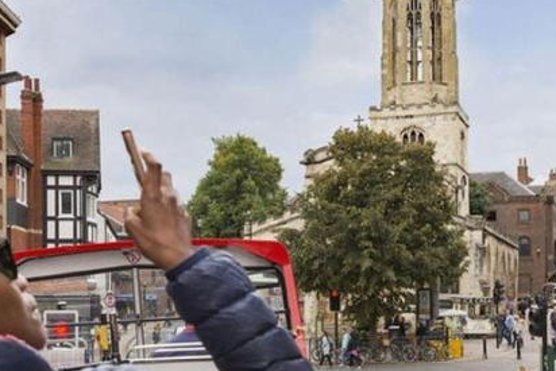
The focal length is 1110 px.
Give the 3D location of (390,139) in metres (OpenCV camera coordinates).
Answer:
(5.06, -2.06, 49.47)

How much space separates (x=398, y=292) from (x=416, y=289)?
6.08 ft

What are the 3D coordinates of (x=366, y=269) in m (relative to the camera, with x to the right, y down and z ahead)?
(3.57, 3.37, 44.66)

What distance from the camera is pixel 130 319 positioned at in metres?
7.49

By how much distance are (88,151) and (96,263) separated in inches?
1695

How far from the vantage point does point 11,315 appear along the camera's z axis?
2.12 meters

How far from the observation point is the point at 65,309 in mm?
7981

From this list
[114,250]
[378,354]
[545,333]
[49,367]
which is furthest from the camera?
[378,354]

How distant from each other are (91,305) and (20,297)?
5.59 metres

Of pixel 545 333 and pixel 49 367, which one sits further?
pixel 545 333

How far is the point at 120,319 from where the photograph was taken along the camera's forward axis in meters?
7.46

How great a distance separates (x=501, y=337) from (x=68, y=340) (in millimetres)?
49494

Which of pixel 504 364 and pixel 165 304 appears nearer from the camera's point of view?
pixel 165 304

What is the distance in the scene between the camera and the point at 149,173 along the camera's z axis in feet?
7.03

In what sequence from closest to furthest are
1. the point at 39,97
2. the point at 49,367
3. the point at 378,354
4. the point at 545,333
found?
1. the point at 49,367
2. the point at 545,333
3. the point at 39,97
4. the point at 378,354

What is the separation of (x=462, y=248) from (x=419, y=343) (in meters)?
4.55

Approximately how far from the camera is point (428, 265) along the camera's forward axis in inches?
1795

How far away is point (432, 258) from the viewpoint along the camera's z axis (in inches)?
1810

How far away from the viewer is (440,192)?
48.1m

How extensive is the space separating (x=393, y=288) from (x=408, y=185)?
489 cm

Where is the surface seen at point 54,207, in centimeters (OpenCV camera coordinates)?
(-958, 92, 4799)

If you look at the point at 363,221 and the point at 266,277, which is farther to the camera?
the point at 363,221

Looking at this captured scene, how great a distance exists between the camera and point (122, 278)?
7.42 m
